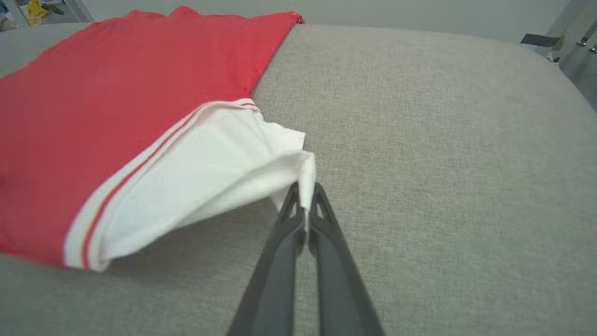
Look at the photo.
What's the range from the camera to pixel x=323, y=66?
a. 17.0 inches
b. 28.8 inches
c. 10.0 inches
c. 10.0 inches
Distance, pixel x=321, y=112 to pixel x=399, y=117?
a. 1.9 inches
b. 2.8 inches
b. 2.8 inches
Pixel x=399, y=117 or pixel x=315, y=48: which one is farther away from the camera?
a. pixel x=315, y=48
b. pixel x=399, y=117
a. pixel x=315, y=48
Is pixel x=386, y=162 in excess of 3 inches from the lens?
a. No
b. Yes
b. Yes
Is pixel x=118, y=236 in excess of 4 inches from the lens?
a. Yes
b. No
a. Yes
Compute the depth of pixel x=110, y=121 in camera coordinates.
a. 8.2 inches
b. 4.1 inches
a. 8.2 inches
